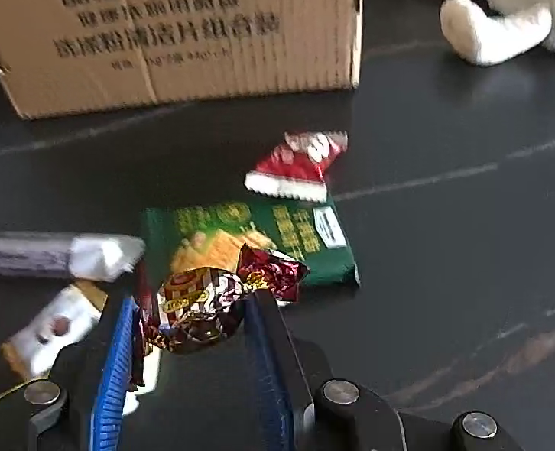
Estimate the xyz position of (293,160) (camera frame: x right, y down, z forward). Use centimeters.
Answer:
(0.7, -2.9, 21.3)

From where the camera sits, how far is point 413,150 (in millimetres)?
254

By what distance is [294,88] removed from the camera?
0.284 metres

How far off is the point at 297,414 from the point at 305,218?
0.444ft

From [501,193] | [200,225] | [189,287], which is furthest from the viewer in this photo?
[501,193]

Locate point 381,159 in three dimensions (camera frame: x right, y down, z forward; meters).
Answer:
(0.057, -0.034, 0.250)

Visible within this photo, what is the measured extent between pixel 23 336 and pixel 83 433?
0.456 ft

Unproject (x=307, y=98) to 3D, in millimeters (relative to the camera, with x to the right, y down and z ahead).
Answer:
(20, -77, 285)

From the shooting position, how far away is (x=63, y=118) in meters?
0.290

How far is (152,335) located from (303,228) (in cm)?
10.1

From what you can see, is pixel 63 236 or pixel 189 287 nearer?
pixel 189 287

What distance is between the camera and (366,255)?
0.703 feet

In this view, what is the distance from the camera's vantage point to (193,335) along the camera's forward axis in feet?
0.390

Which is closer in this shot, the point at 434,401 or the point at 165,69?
the point at 434,401

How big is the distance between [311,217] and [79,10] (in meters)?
0.170

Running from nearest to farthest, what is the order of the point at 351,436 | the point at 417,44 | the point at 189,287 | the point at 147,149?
the point at 351,436 < the point at 189,287 < the point at 147,149 < the point at 417,44

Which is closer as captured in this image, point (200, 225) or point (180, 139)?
point (200, 225)

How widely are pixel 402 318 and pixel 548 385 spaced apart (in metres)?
0.074

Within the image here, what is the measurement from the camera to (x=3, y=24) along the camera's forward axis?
225 mm

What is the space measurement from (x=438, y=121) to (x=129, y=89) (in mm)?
192

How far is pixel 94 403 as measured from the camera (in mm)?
75

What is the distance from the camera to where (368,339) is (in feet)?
0.620

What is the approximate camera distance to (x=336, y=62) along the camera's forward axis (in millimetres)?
269
